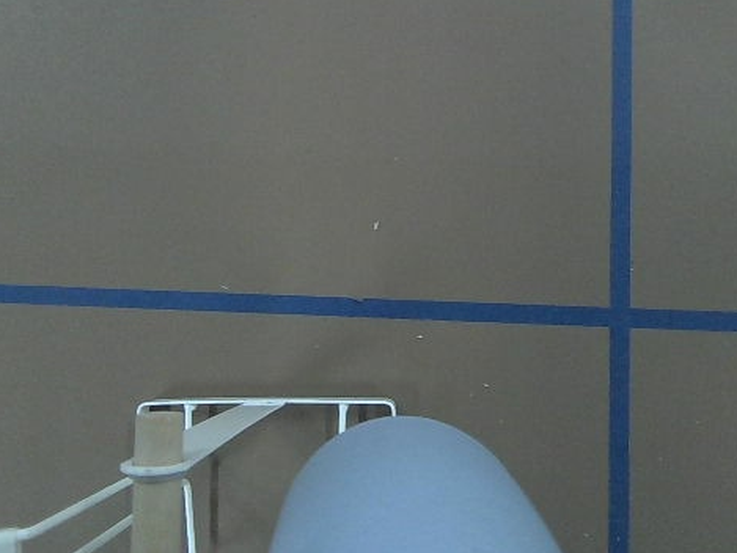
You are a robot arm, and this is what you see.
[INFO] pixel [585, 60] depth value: 0.382 meters.
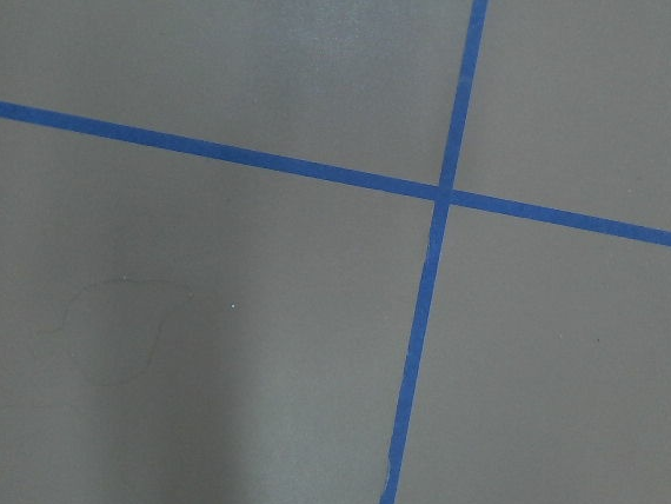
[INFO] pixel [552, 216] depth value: 0.372 meters.
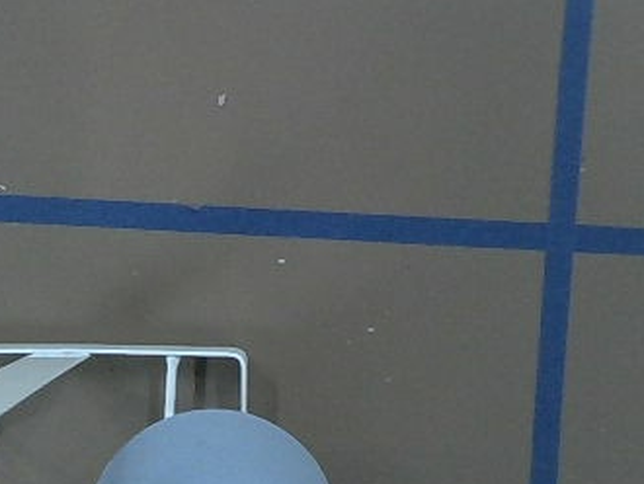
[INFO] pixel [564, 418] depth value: 0.336 meters.
